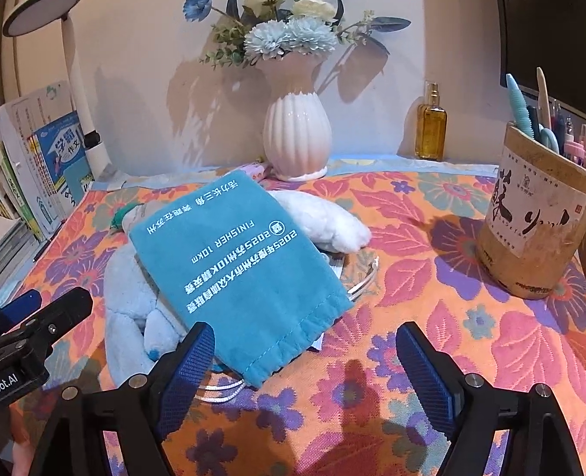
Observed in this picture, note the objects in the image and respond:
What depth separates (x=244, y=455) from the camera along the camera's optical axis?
10.4cm

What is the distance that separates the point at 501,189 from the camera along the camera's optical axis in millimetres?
155

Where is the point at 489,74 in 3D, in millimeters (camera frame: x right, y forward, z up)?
(334, 300, 293)

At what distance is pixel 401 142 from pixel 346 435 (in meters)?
0.440

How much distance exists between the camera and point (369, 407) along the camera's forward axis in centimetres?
12.0

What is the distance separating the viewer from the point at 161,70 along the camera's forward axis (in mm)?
369

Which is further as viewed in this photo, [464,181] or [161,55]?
[161,55]

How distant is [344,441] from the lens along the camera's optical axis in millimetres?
106

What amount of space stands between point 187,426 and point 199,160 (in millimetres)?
458

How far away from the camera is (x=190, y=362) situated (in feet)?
0.277

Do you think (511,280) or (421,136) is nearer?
(511,280)

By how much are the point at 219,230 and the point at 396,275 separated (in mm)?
137

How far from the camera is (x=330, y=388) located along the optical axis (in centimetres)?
13.3

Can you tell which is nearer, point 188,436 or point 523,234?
point 188,436

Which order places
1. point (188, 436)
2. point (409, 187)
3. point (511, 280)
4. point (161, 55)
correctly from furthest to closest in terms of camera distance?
1. point (161, 55)
2. point (409, 187)
3. point (511, 280)
4. point (188, 436)

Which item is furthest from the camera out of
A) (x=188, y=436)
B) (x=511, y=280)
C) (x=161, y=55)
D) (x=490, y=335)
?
(x=161, y=55)

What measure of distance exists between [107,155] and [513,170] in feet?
2.021

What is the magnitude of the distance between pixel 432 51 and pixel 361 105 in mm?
162

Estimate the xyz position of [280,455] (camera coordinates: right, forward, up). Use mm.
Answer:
(-8, 104, -112)

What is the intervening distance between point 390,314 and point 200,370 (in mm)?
130

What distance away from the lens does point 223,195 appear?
0.173 meters

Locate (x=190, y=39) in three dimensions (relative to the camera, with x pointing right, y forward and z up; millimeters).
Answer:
(-177, 335, 340)

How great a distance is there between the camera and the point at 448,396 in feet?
0.192
